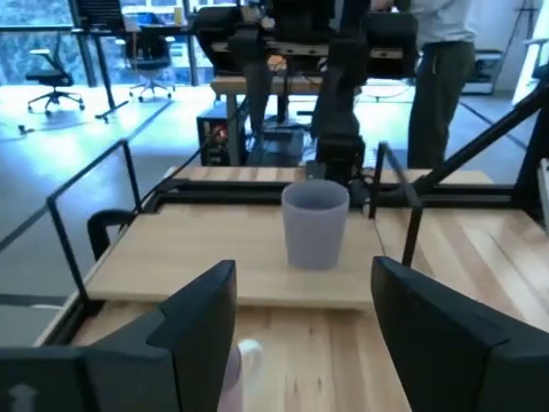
distance from camera to pixel (x=205, y=139) (meters)? Return JSON. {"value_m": 2.59}
Is pixel (x=142, y=95) more distant from the camera than 3 metres? Return JSON. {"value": true}
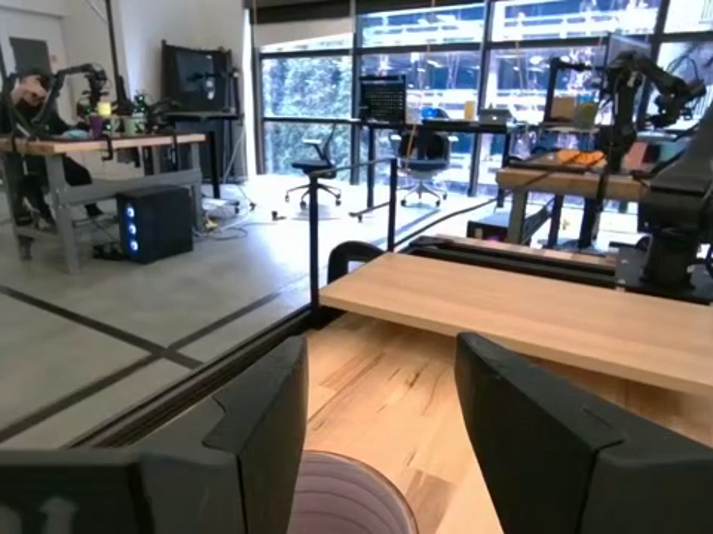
distance from camera to pixel (x=55, y=141) (meters)? Return JSON. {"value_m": 2.63}
Is pixel (x=577, y=411) more distant from the camera than 0.03 metres? Return JSON. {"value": true}
